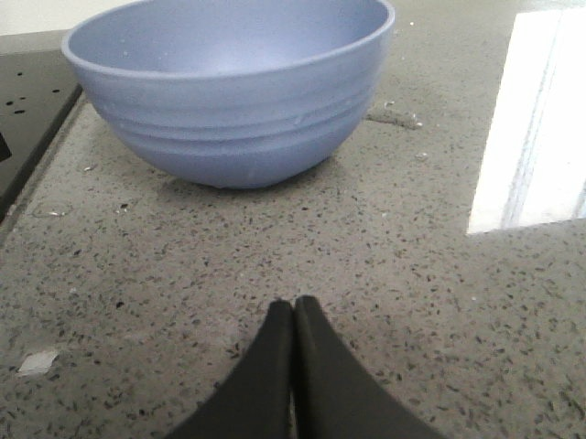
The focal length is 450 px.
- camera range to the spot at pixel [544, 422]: 5.0 in.
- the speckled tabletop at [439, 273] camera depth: 6.8 in.
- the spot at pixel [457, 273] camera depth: 6.8 in.
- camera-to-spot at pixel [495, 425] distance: 5.0 in.
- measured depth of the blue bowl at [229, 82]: 6.0 in.
